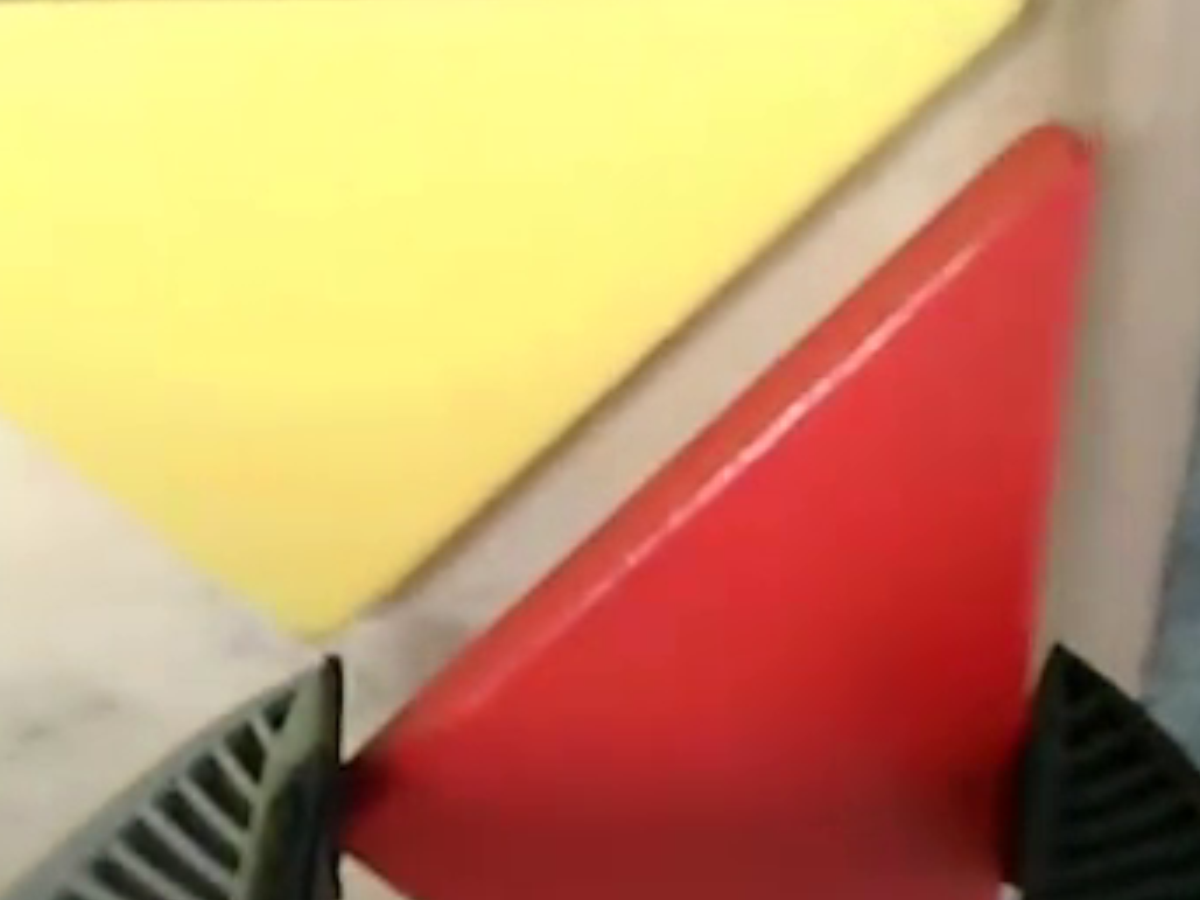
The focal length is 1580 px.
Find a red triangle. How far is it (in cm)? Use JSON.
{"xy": [701, 789], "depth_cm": 11.9}
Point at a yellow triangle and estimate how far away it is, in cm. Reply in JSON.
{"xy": [295, 253], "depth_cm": 11.1}
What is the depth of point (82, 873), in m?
0.099
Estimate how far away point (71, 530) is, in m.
0.129
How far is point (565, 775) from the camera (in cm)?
11.8
